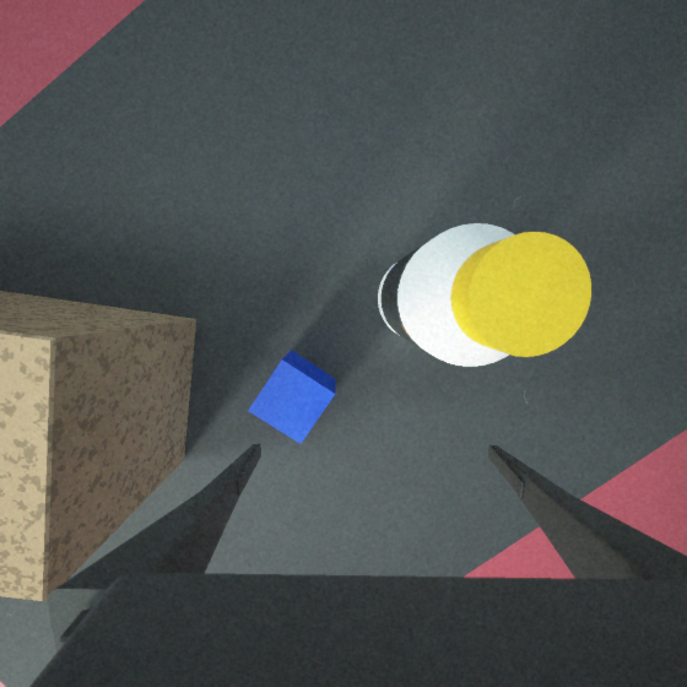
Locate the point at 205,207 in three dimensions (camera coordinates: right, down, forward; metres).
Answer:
(-0.075, -0.074, 0.180)

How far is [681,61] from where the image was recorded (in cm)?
17.3

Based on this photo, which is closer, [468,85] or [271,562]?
[468,85]

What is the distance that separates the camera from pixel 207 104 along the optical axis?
17.3 centimetres

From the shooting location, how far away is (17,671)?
0.216m

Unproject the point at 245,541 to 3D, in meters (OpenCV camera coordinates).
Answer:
(-0.061, 0.124, 0.206)

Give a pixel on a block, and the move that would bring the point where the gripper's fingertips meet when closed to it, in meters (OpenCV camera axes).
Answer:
(295,396), offset (-0.037, -0.020, 0.020)

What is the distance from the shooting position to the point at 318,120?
0.175 meters

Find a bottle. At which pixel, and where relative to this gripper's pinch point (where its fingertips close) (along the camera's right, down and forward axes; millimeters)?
(487, 295), offset (22, -58, -63)

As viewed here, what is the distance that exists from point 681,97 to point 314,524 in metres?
0.315

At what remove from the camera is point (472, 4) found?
168 mm

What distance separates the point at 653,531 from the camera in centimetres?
21.0

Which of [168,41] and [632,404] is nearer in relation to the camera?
[168,41]

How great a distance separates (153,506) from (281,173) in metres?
0.210

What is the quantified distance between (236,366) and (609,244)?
0.730 feet

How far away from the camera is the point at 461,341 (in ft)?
0.327

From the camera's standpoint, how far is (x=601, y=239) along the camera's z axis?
0.185m

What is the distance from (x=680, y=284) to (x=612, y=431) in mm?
93
